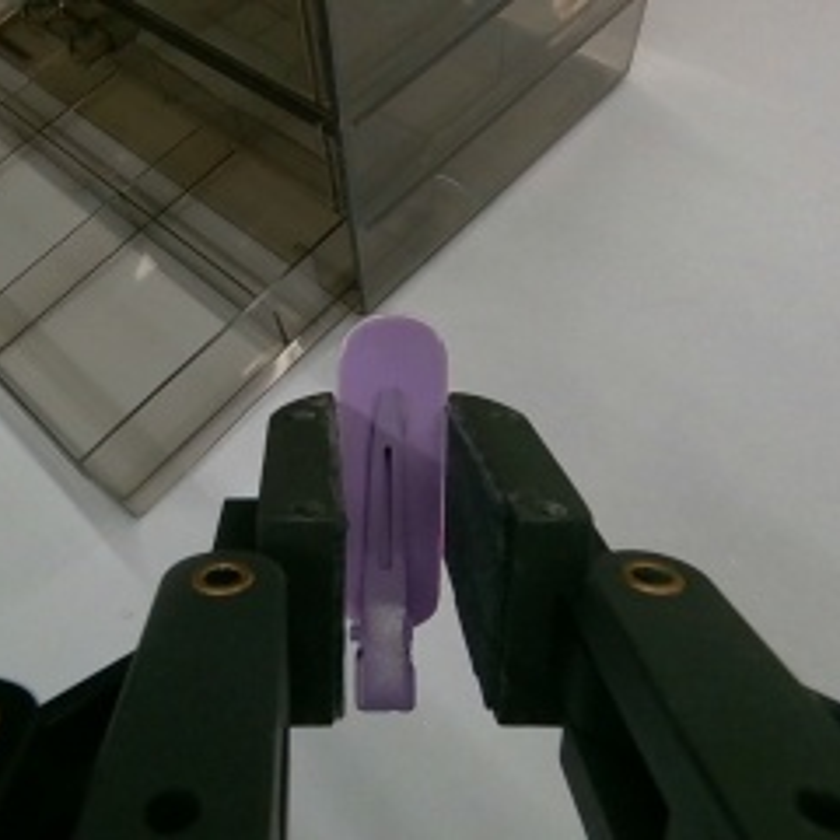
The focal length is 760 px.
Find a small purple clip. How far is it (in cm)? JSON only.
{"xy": [393, 474], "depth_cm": 9.4}
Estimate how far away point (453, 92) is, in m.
0.187
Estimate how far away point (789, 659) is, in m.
0.168
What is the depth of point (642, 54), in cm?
26.3
